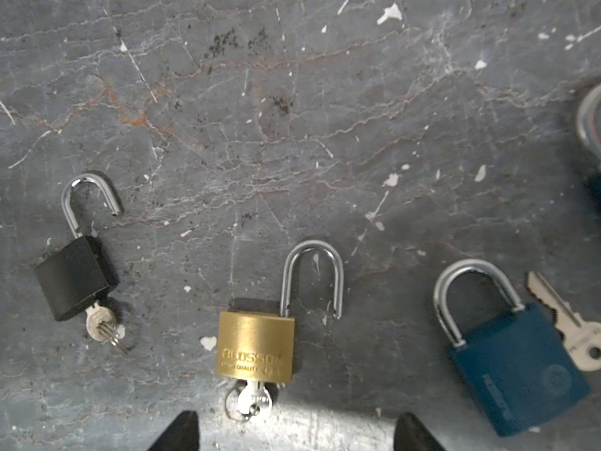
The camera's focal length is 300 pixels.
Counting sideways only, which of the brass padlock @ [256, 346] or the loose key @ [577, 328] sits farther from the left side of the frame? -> the loose key
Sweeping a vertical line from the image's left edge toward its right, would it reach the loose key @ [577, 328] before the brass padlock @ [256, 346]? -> no
